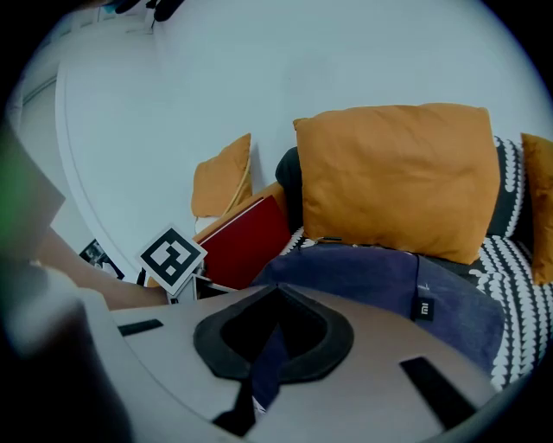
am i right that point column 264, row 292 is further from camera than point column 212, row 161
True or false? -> False.
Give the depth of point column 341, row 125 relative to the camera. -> Roughly 23.8 centimetres.
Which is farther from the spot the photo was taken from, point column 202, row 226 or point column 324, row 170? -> Point column 202, row 226, I'd say.
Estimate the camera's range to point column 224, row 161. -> About 58.6 centimetres from the camera.
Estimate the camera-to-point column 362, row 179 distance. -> 23.1 centimetres or so.
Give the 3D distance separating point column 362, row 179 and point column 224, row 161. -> It comes to 59.8 centimetres.
